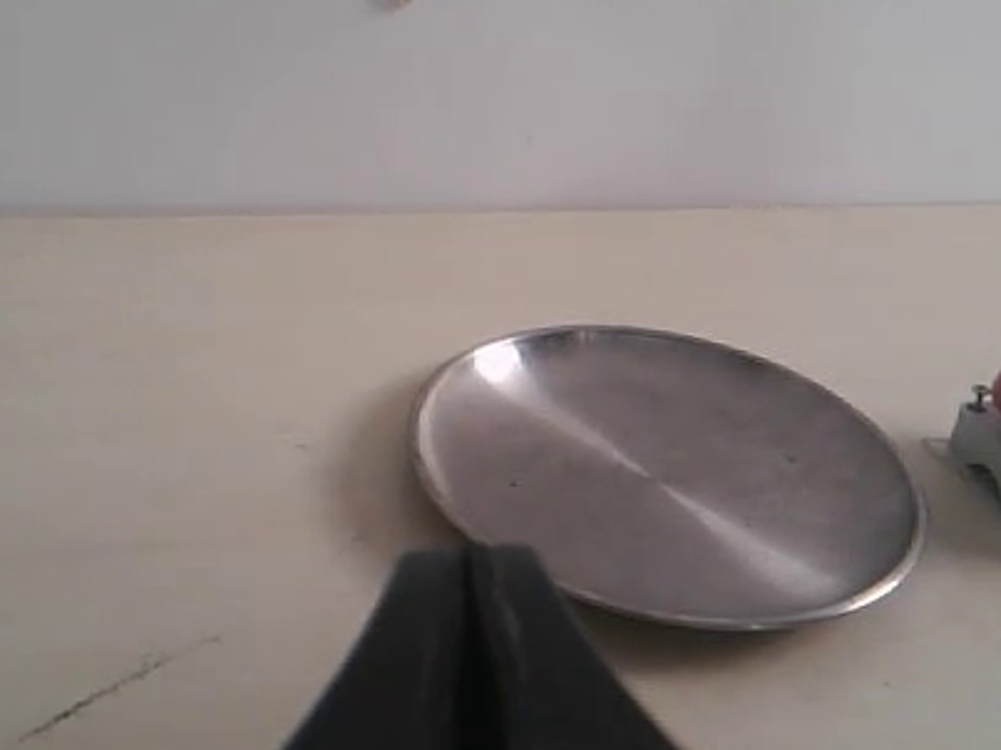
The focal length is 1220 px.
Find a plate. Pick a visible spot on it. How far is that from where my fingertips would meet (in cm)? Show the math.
Where the fingertips would meet: at (467, 638), depth ~ 12.0 cm
Plate: at (694, 485), depth ~ 49.2 cm
Forward = object depth - fingertip depth = 49.2 - 12.0 = 37.2 cm
Right of the fingertips ~ 9.6 cm
Down from the fingertips ~ 3.8 cm
Straight-line distance = sqrt(forward**2 + right**2 + down**2) = sqrt(37.2**2 + 9.6**2 + 3.8**2) = 38.6 cm
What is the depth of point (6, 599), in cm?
40.7
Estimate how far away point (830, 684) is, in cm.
40.3
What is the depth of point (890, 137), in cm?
77.4
